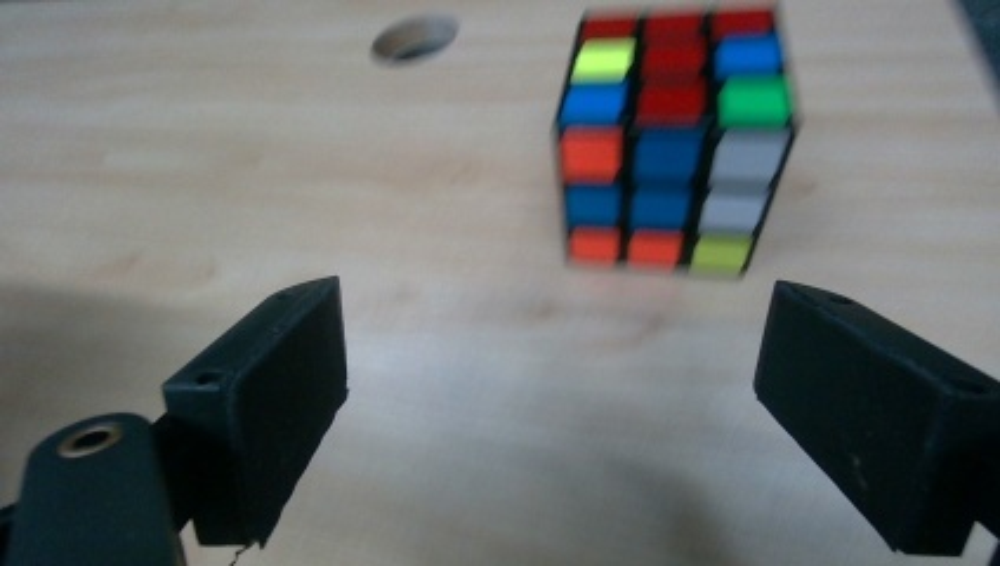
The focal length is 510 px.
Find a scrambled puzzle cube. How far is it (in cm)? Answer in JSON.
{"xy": [675, 121], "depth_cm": 12.3}
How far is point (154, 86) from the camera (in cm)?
30.5
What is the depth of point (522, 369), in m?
0.152
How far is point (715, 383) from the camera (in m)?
0.139
